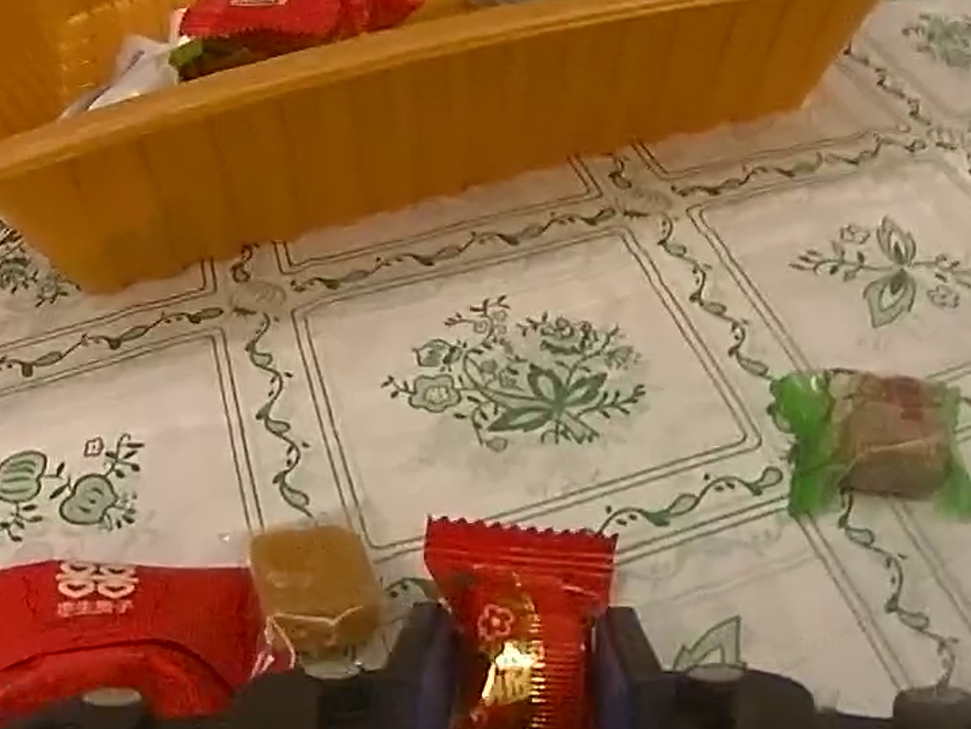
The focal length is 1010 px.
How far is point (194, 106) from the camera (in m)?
0.179
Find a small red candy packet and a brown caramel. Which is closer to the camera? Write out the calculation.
Small red candy packet: at (522, 644), depth: about 14.2 cm
Brown caramel: at (309, 587), depth: about 16.5 cm
Compare the depths: 14.2 < 16.5
Answer: small red candy packet
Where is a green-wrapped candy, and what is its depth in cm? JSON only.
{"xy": [878, 435], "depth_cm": 18.4}
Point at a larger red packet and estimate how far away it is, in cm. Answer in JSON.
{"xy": [100, 644], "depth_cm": 14.4}
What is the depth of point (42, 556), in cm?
18.4
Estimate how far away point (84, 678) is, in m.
0.142
